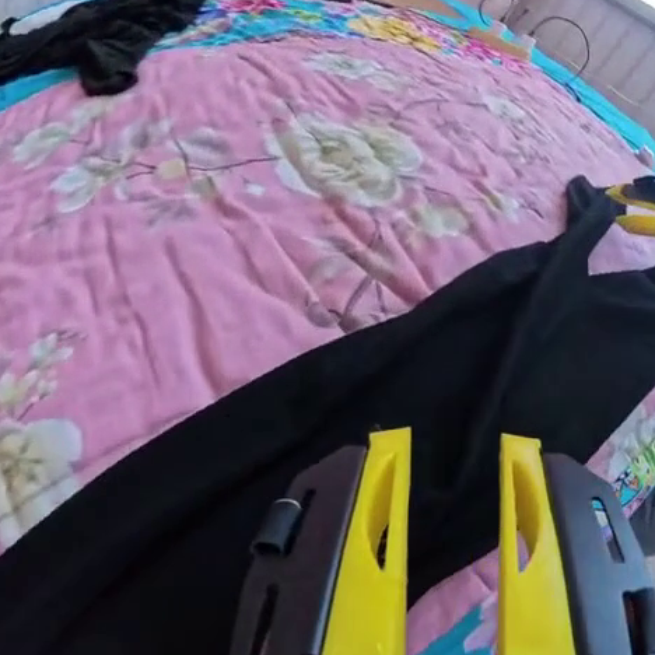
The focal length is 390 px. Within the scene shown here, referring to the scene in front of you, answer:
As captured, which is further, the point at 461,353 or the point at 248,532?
the point at 461,353

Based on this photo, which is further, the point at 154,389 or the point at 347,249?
the point at 347,249

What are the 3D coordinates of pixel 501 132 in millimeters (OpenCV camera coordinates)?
(277, -365, 632)

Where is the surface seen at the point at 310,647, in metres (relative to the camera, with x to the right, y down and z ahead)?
(-0.007, 0.055, 0.056)

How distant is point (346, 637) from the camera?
0.056m

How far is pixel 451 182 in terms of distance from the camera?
49.4cm

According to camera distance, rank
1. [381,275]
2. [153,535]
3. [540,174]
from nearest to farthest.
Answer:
1. [153,535]
2. [381,275]
3. [540,174]

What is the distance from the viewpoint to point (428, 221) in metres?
0.436

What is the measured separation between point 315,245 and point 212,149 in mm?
214

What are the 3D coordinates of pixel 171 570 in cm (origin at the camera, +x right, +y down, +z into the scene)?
(-10.1, 13.0, 19.8)

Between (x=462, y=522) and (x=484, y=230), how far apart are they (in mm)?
335

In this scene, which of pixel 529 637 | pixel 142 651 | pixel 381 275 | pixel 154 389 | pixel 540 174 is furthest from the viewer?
pixel 540 174

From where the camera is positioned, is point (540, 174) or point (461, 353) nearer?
point (461, 353)

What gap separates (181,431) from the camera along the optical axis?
260 millimetres

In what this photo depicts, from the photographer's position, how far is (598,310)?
385 millimetres

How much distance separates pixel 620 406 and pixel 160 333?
432mm

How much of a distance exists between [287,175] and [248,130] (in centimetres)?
11.0

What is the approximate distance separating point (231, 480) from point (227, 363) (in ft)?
0.310

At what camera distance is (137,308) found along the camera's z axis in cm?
33.1

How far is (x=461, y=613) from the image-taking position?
0.215 m

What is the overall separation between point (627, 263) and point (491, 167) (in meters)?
0.250

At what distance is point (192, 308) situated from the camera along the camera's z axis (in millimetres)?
337

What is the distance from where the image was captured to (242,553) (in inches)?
8.27
